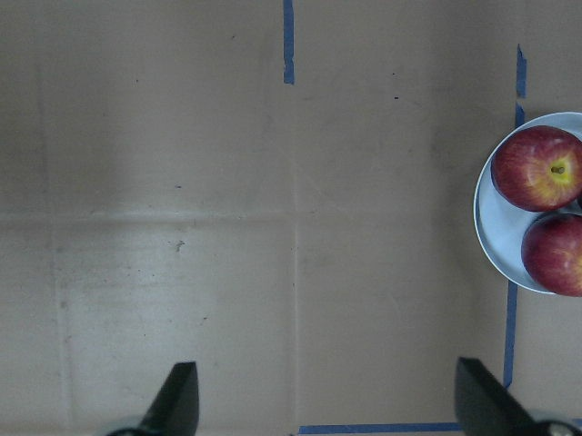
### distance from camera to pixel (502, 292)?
44.8 centimetres

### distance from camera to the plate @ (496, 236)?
43.3 centimetres

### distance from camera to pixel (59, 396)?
45.2 centimetres

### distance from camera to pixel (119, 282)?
44.0 centimetres

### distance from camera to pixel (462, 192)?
43.6 centimetres

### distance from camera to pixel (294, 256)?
44.1 centimetres

